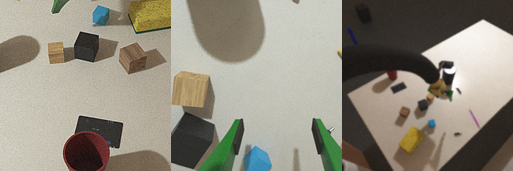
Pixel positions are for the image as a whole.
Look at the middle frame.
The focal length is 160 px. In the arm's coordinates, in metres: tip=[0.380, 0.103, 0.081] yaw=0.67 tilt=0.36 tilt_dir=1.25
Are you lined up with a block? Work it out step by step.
Block: pixel (189, 140)
Where the gripper would land: (258, 91)
Gap right in the picture ≈ -0.091 m
Gap up in the picture ≈ -0.035 m
Picture right, in the arm's axes = (cos(yaw), sin(yaw)) = (cos(0.67), sin(0.67)) = (0.784, 0.621)
Picture up, in the arm's axes = (-sin(yaw), cos(yaw)) = (-0.621, 0.784)
Move = gap right · picture right + gap up · picture up = -0.091 · (0.784, 0.621) + (-0.035) · (-0.621, 0.784) = (-0.050, -0.084) m
Target = tip + move = (0.380, 0.103) + (-0.050, -0.084) = (0.330, 0.019) m
Length of the move = √((-0.050)² + (-0.084)²) = 0.098 m
Lined up (within 0.02 m)? 0.098 ≥ 0.02, so no
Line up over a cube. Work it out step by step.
Cube: pixel (189, 89)
Where the gripper would land: (258, 91)
Gap right in the picture ≈ -0.083 m
Gap up in the picture ≈ 0.024 m
Picture right, in the arm's axes = (cos(yaw), sin(yaw)) = (cos(0.67), sin(0.67)) = (0.784, 0.621)
Picture up, in the arm's axes = (-sin(yaw), cos(yaw)) = (-0.621, 0.784)
Move = gap right · picture right + gap up · picture up = -0.083 · (0.784, 0.621) + 0.024 · (-0.621, 0.784) = (-0.080, -0.033) m
Target = tip + move = (0.380, 0.103) + (-0.080, -0.033) = (0.300, 0.070) m
Length of the move = √((-0.080)² + (-0.033)²) = 0.087 m
Lined up already (within 0.02 m)? 0.087 ≥ 0.02, so no
